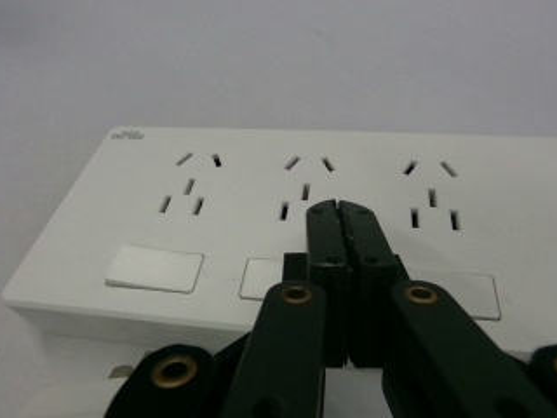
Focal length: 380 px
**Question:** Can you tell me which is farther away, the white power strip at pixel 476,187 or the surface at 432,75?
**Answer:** The surface at 432,75 lies farther out.

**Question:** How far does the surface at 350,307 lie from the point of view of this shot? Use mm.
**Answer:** About 78 millimetres.

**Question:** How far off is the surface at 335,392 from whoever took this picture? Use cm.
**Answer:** The depth is 9.7 centimetres.

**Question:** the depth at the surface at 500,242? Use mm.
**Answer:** Depth: 111 millimetres.

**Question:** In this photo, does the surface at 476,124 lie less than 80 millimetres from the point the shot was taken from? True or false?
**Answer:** False

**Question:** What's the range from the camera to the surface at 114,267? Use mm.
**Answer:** Somewhere near 123 millimetres.

